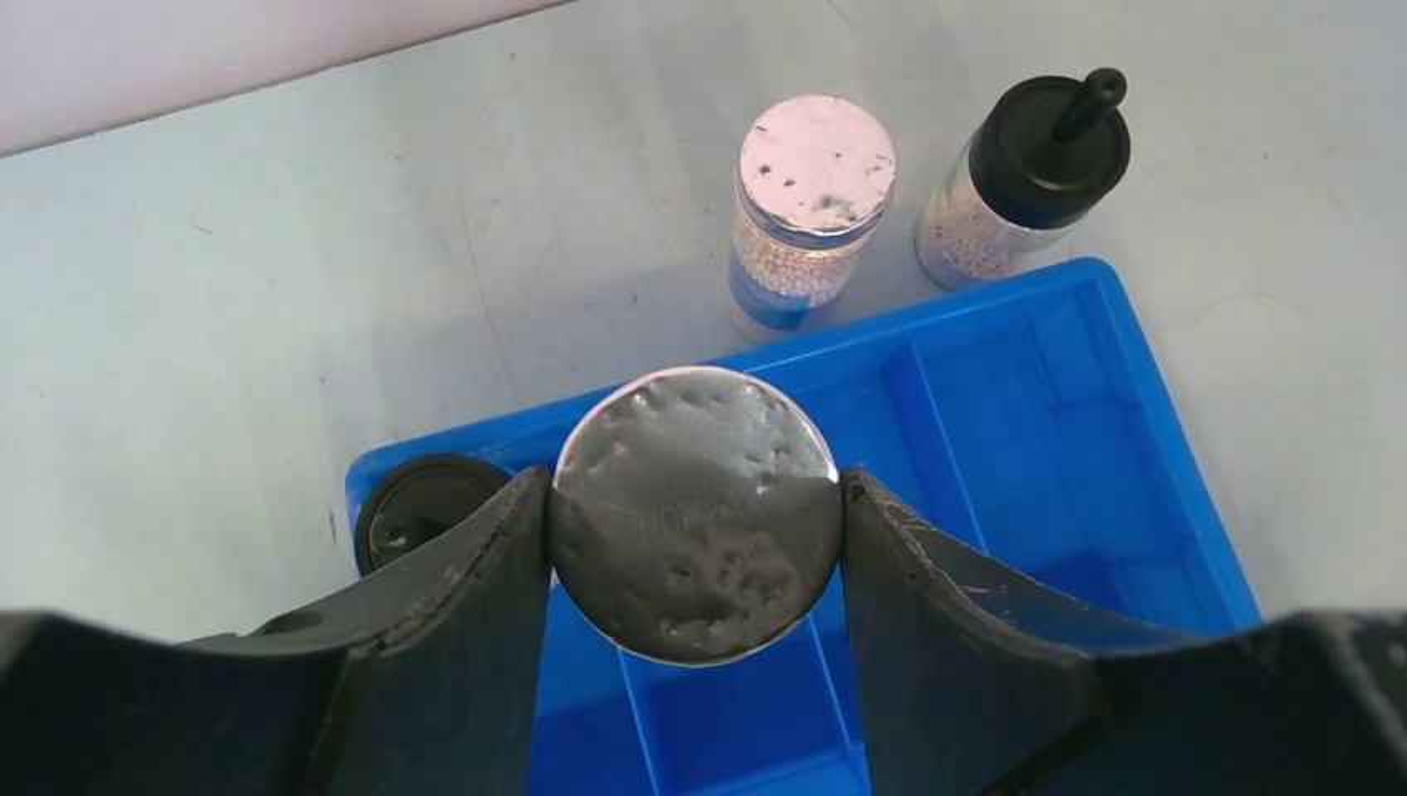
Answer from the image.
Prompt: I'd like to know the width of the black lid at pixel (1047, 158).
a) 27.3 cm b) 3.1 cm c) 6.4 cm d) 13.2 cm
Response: c

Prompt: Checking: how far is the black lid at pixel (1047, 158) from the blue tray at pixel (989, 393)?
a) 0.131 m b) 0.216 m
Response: a

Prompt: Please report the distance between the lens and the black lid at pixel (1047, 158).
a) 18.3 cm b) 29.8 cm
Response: b

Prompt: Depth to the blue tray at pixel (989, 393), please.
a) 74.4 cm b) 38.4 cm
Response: b

